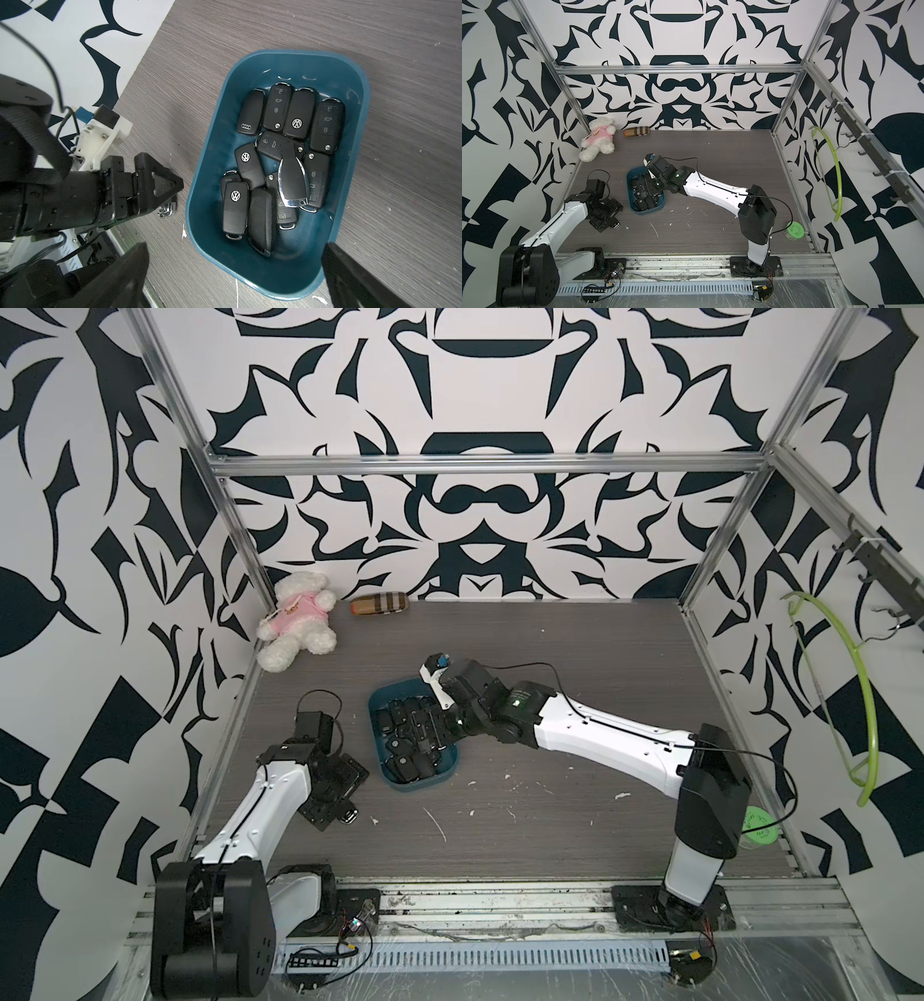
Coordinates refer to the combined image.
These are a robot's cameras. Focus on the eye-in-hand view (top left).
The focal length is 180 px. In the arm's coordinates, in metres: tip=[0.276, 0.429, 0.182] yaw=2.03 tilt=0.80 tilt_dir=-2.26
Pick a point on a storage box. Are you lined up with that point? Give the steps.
Storage box: pixel (297, 53)
Spot straight below the gripper: (287, 221)
Error right in the picture ≈ 0.030 m
Error up in the picture ≈ 0.180 m
Picture right, in the arm's axes = (cos(yaw), sin(yaw)) = (cos(2.03), sin(2.03)) = (-0.443, 0.896)
Picture up, in the arm's axes = (-sin(yaw), cos(yaw)) = (-0.896, -0.443)
Move = error right · picture right + error up · picture up = 0.030 · (-0.443, 0.896) + 0.180 · (-0.896, -0.443) = (-0.175, -0.053) m
Target = tip + move = (0.276, 0.429) + (-0.175, -0.053) = (0.101, 0.376) m
Length of the move = √((-0.175)² + (-0.053)²) = 0.183 m
Lined up (within 0.02 m)? 0.183 ≥ 0.02, so no
